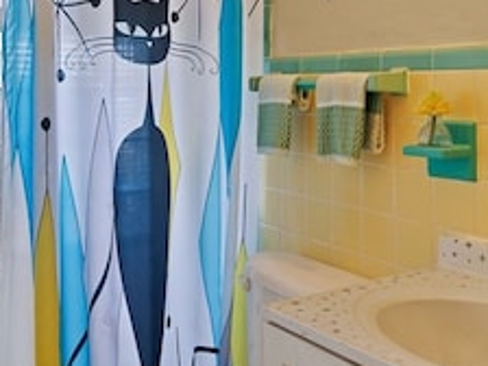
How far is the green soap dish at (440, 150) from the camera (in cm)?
135.7
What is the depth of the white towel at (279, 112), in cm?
179.0
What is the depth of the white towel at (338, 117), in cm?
157.5
